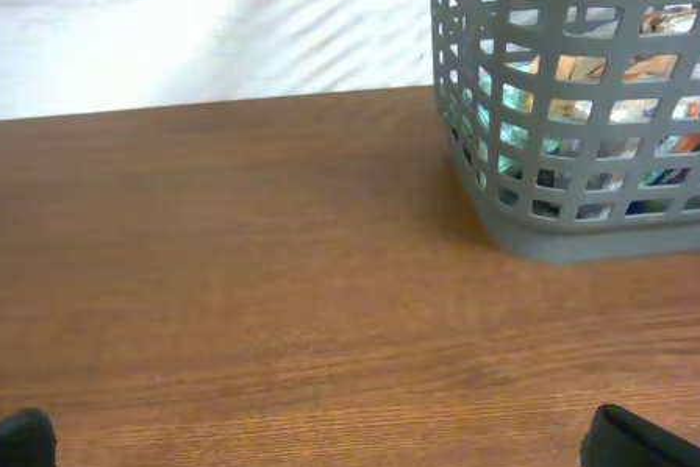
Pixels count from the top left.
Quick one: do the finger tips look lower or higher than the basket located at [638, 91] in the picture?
The finger tips are lower in the picture.
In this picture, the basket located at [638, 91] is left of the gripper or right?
Looks like right.
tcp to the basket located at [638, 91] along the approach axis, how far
Still 190 millimeters.
